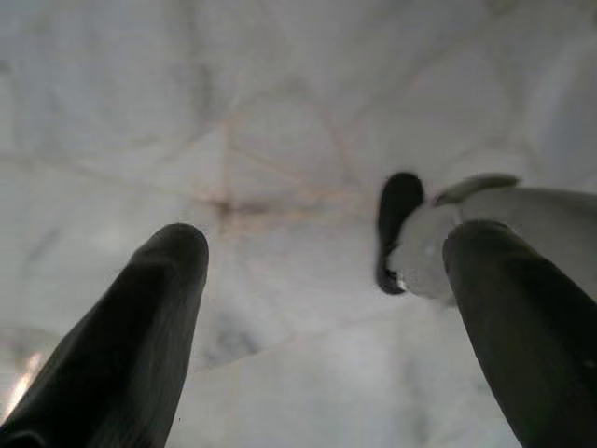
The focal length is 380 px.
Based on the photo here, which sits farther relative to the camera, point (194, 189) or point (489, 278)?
point (194, 189)

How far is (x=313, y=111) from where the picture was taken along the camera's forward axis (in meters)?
0.581

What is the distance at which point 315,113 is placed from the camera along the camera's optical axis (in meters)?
0.581

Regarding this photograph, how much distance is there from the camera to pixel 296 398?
2.110ft

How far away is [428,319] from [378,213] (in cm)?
19.3

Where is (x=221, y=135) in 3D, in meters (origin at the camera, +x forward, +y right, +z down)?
(0.599, -0.126, -0.138)

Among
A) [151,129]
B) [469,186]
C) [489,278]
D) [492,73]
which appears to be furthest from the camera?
[151,129]

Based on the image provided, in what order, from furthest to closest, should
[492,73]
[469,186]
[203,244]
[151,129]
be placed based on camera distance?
[151,129], [492,73], [469,186], [203,244]

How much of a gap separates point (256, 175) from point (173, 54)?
0.228 m

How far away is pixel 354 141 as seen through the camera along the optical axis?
58.1 cm

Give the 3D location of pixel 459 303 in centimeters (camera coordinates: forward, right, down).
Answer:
(9.6, 4.0, 2.1)

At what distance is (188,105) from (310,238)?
28.5 centimetres

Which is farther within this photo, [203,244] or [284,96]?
[284,96]

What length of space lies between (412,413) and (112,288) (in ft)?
2.222

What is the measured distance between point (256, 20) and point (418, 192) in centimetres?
35.8

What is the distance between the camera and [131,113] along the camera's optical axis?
0.609 metres

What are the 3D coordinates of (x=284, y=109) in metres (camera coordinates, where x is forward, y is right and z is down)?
(0.585, -0.027, -0.175)

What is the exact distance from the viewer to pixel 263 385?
0.645 m

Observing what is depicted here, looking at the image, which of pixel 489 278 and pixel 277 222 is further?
pixel 277 222

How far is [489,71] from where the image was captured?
55.3 cm

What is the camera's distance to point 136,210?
62.9 centimetres

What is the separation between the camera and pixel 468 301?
3.53 inches
